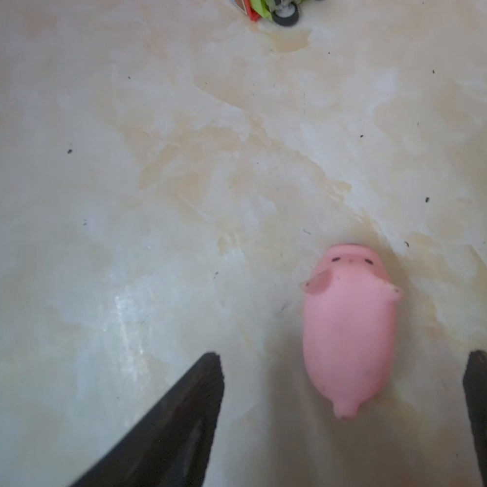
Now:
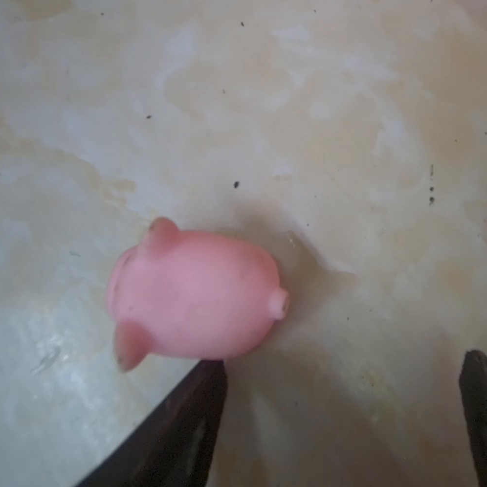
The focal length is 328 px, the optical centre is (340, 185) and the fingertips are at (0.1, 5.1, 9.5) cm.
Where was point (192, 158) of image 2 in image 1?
[393, 173]
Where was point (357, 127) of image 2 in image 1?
out of view
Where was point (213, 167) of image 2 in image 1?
[409, 183]
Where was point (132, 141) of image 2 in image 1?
[349, 153]
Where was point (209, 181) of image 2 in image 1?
[405, 193]
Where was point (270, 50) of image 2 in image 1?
[455, 95]
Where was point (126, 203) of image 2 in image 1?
[344, 200]
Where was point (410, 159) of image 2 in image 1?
out of view
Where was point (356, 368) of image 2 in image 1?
out of view
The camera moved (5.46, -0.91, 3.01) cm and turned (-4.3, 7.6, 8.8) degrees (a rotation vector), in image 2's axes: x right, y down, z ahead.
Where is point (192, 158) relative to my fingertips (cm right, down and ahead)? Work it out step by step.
Match in image 1: (393, 173)
Lens distortion: small
With the camera's turn undone = (393, 173) rotated by (4.3, -7.6, -8.8) degrees = (345, 144)
Parallax in x = 345 - 192 = 153 px
Pixels from centre = 345 - 340 = 5 px
Depth = (focal length * move right - pixels from centre * move ahead) / parallax = (328 * 5.46 - 5 * 3.01) / 153 = (1790.88 - 15.05) / 153 = 1775.83 / 153 = 11.6 cm
Right of the camera = (x - centre x) * depth / focal length = (192 - 340) * 11.6 / 328 = -5.2 cm
Down from the camera = (y - centre y) * depth / focal length = (158 - 185) * 11.6 / 328 = -1.0 cm
Offset = (right, down, depth) - fingertips = (-5.2, -1.0, 11.6) - (0.1, 5.1, 9.5) = (-5.3, -6.1, 2.1) cm
Is that point where the fingertips would close? no
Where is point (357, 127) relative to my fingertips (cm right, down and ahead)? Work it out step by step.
Match in image 1: out of view, so can't triangulate
Depth by eye ≈ 12.6 cm
Right of the camera = (x - centre x) * depth / focal length = (357 - 340) * 12.6 / 328 = 0.7 cm
Down from the camera = (y - centre y) * depth / focal length = (127 - 185) * 12.6 / 328 = -2.2 cm
Offset = (right, down, depth) - fingertips = (0.7, -2.2, 12.6) - (0.1, 5.1, 9.5) = (0.6, -7.3, 3.1) cm
Is that point where the fingertips would close? no
